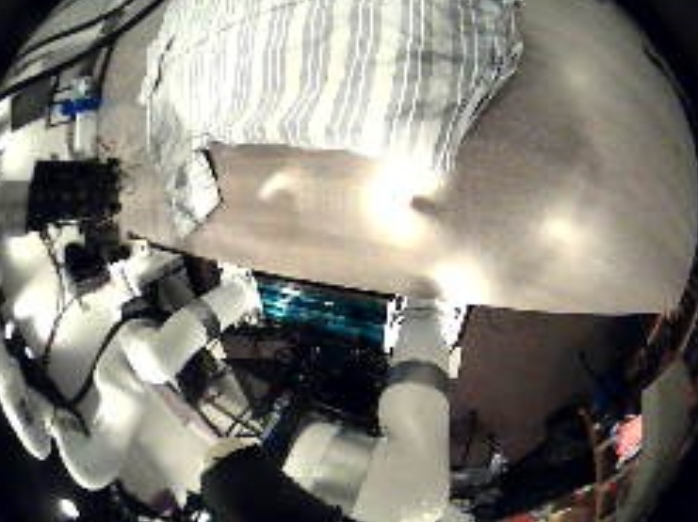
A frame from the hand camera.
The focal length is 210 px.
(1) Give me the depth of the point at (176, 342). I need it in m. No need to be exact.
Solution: 0.32 m.
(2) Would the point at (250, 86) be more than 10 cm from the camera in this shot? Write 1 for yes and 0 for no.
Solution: 1
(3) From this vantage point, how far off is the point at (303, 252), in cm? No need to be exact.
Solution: 31 cm.
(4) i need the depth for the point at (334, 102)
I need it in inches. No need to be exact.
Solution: 8 in.
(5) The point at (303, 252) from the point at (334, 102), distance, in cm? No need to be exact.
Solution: 20 cm.
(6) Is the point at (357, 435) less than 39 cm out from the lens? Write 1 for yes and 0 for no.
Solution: 1
